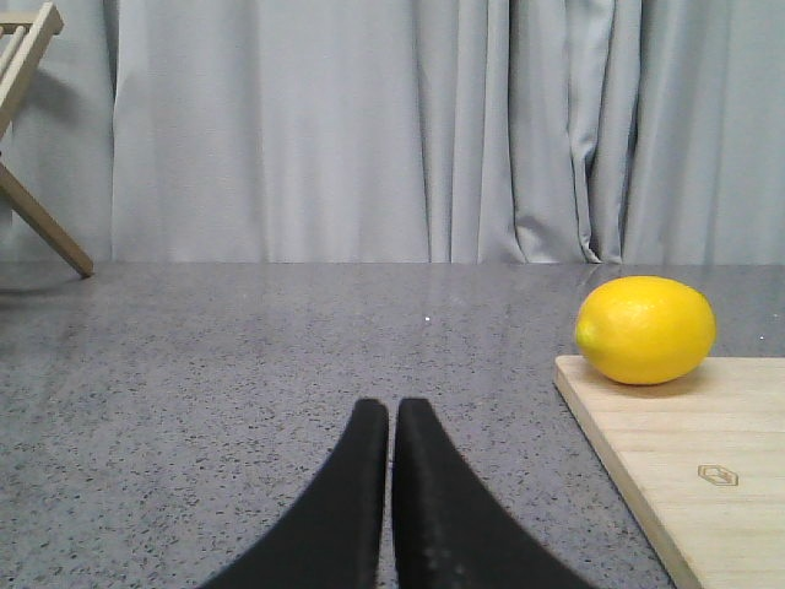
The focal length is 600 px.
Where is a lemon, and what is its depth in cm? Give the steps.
Position in the image: (644, 328)
Edges: (575, 330), (715, 330)
Span in the image = 715 - 575 = 140 px
Real span ≈ 7.8 cm
Depth = focal length * real span / span in the image = 600 * 7.8 / 140 = 33.4 cm
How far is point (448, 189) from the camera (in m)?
0.721
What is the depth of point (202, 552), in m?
0.257
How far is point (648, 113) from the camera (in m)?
0.691
